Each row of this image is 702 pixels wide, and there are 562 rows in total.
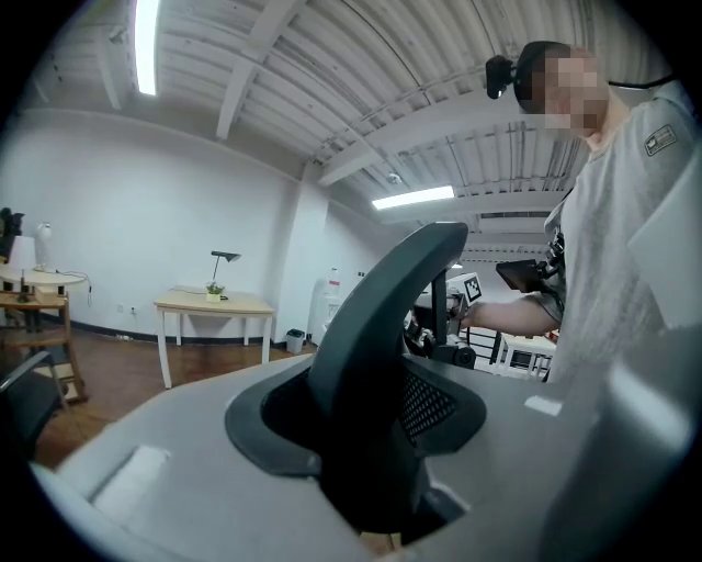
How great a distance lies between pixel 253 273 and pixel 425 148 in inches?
108.29

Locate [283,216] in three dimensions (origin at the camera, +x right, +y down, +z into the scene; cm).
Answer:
(-101.6, -86.7, 226.0)

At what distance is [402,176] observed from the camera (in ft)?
7.657

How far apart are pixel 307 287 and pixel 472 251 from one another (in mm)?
4526

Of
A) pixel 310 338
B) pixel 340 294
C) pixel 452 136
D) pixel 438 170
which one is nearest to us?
pixel 452 136

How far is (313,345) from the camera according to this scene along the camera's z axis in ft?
8.198

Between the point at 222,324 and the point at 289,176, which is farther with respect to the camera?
the point at 289,176

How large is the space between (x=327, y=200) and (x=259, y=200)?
1029mm

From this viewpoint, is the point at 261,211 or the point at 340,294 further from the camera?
the point at 340,294

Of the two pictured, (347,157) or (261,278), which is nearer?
(347,157)

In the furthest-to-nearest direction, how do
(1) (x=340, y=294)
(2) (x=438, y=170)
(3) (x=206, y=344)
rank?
1. (1) (x=340, y=294)
2. (2) (x=438, y=170)
3. (3) (x=206, y=344)

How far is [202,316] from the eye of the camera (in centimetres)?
156.3

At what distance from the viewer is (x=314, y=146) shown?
1939 millimetres

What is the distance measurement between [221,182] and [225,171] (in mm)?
162

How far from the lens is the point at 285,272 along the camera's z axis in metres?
2.137

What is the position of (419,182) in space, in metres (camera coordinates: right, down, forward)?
(1.090, -1.512, 2.380)

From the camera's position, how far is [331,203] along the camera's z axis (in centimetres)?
284.3

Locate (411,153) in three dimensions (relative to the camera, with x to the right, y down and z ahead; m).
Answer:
(0.773, -1.597, 1.799)

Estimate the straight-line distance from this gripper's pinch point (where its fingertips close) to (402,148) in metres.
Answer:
1.961

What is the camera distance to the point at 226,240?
1.756 meters

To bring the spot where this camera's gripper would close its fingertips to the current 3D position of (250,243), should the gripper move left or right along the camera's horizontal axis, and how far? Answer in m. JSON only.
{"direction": "left", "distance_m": 1.363}

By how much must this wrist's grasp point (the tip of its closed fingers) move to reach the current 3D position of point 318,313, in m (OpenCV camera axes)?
(-0.545, 0.548, 2.444)

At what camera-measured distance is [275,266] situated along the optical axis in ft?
7.394

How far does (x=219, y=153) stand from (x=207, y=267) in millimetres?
1476

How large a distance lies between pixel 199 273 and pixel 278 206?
138.0cm

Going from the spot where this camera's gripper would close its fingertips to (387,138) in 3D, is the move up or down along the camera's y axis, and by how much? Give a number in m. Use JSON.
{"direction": "up", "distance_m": 1.468}

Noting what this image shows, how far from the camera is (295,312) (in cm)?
227.1
